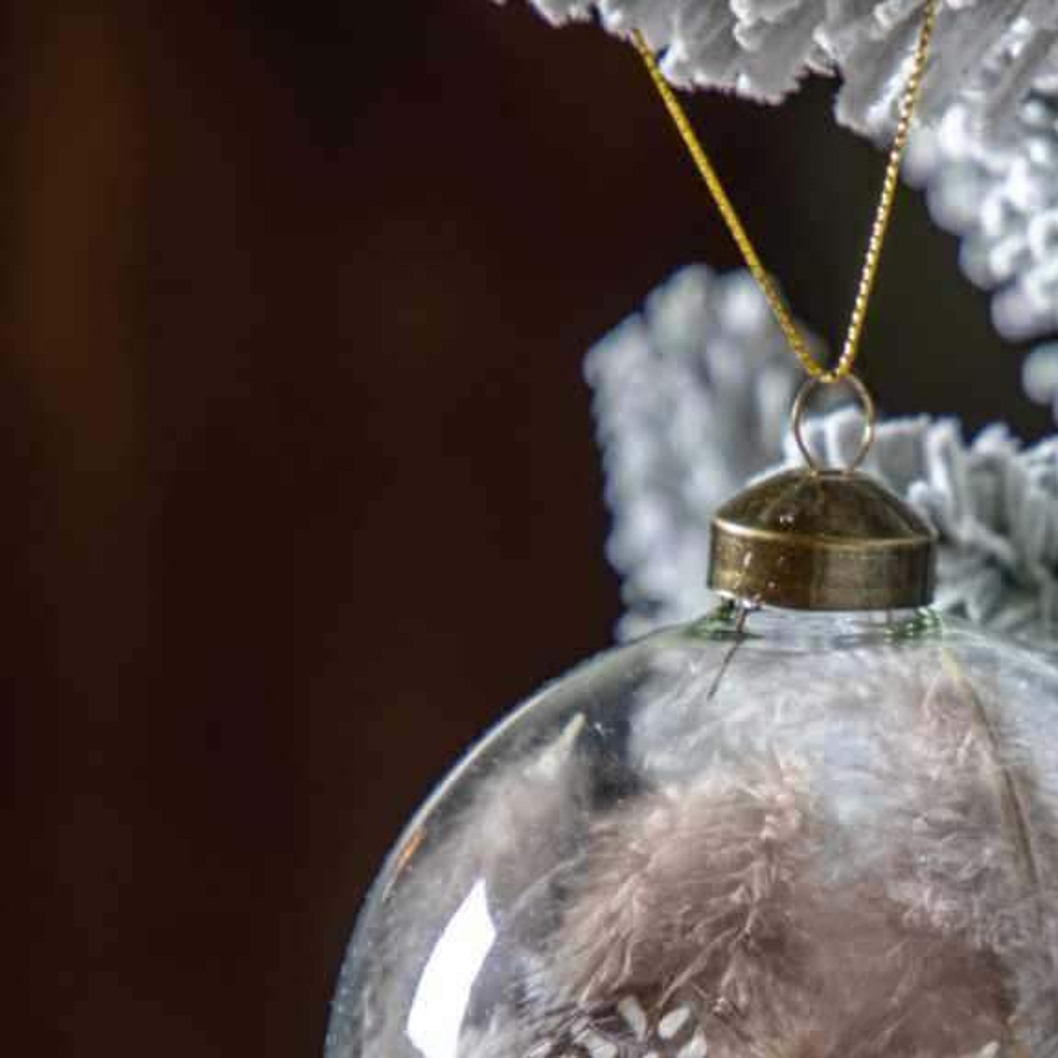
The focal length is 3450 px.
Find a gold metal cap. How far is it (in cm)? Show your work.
Pixel: (821, 543)
Endpoints: (713, 536), (935, 552)
Size in pixels = √((935 − 713)² + (552 − 536)²) = 223 px
Actual size ≈ 1.8 cm
Distance from the camera = focal length × actual size ÷ size in pixels = 3450 × 1.8 ÷ 223 = 27.8 cm
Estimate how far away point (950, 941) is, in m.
0.26
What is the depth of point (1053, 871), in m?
0.26
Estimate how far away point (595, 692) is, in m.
0.28
